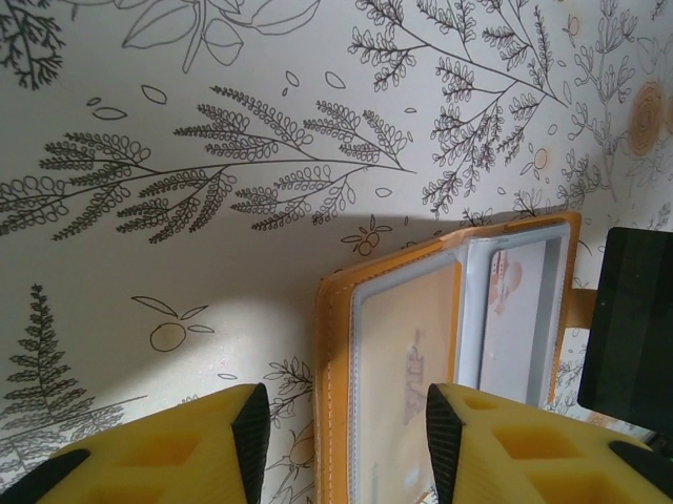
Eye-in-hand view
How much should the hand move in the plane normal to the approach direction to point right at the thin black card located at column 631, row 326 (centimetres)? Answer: Right: 12.1 centimetres, down: 3.1 centimetres
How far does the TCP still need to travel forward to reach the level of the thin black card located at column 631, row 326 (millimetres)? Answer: 72 millimetres
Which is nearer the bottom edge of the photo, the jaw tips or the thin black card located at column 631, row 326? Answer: The jaw tips
